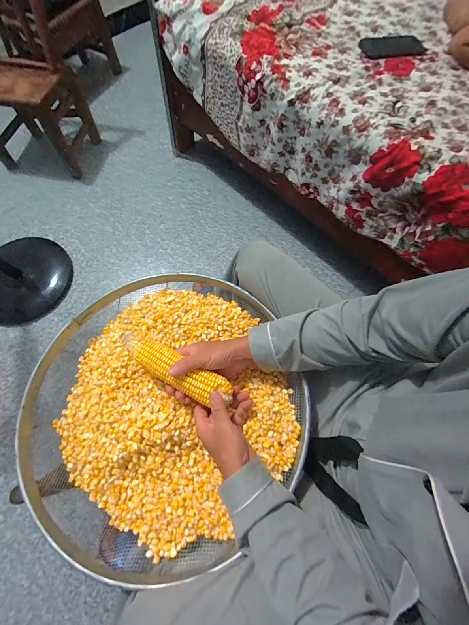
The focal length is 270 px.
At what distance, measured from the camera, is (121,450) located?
1.475 feet

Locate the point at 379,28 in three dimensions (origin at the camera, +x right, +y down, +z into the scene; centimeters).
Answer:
(41.1, -81.1, 78.7)

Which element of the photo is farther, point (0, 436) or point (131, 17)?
point (131, 17)

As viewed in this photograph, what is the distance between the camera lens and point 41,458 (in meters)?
0.77

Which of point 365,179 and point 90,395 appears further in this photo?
point 365,179

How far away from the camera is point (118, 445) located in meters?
0.45

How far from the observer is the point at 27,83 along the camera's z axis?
94.4cm

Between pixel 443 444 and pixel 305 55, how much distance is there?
0.93m

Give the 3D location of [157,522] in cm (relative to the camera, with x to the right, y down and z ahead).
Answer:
(-12.6, 33.9, 43.6)

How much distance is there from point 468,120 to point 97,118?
148.3 centimetres

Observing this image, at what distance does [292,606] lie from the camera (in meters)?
0.31

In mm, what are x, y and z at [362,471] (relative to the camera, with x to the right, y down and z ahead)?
(144, 182, 319)

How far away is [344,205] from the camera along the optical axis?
2.573ft

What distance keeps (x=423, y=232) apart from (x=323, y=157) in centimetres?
32.5

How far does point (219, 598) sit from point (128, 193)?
4.166ft

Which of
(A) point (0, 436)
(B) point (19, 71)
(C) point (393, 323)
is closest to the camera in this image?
(C) point (393, 323)

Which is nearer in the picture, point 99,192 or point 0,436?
point 0,436

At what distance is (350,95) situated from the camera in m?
0.67

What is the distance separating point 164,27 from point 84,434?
1.14 meters

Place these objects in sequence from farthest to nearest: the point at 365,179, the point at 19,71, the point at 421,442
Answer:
the point at 19,71 > the point at 365,179 > the point at 421,442

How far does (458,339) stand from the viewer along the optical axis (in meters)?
0.29

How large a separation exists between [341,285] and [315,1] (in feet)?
2.82

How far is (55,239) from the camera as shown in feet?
3.50
